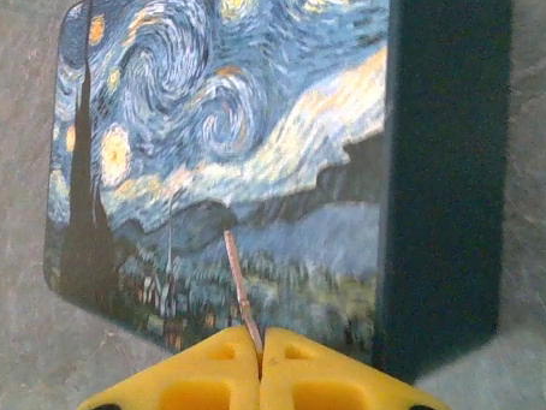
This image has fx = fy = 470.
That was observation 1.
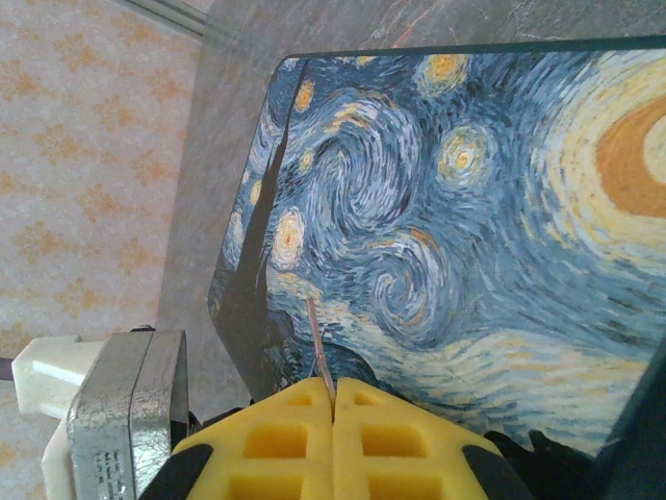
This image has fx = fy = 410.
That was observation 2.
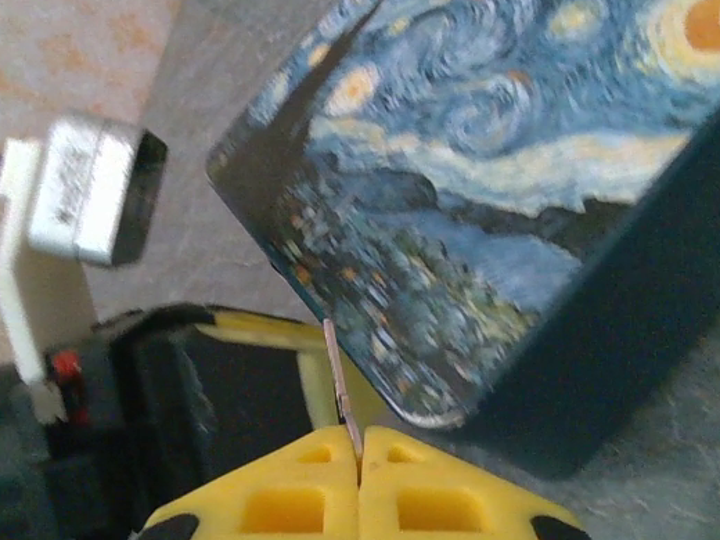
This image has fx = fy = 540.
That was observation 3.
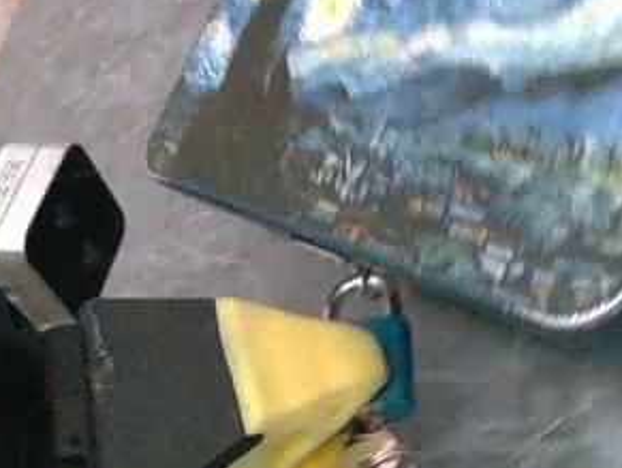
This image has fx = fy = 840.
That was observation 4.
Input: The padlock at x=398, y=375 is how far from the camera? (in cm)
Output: About 20.0 cm.
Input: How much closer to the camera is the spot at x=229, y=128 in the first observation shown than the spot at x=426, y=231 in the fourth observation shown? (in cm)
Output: 4.5 cm.
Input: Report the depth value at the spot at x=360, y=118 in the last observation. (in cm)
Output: About 19.9 cm.
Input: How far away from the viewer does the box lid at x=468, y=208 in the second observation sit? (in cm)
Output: About 8.6 cm.
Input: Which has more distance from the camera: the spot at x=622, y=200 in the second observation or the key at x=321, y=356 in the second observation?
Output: The key at x=321, y=356 in the second observation.
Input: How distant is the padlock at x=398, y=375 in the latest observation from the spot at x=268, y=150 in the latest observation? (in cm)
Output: About 6.7 cm.
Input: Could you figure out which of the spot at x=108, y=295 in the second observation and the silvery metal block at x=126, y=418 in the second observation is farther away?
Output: The spot at x=108, y=295 in the second observation.
